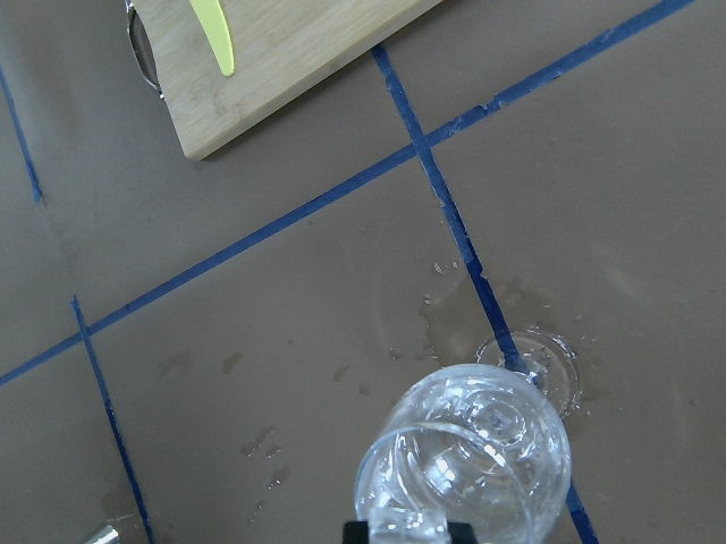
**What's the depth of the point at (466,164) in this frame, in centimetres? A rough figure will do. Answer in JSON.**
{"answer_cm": 37}

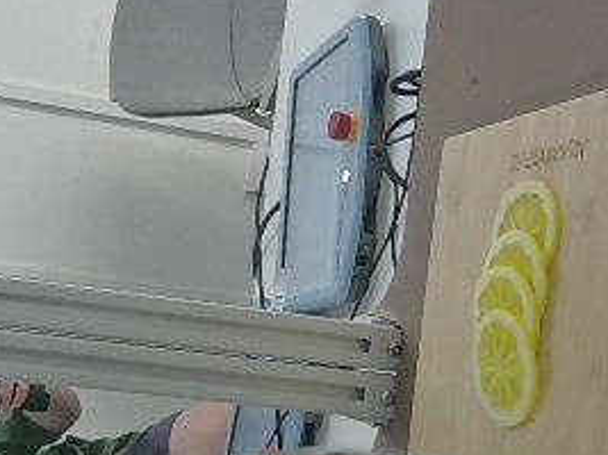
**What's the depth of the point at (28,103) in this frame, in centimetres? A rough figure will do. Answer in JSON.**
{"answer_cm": 259}

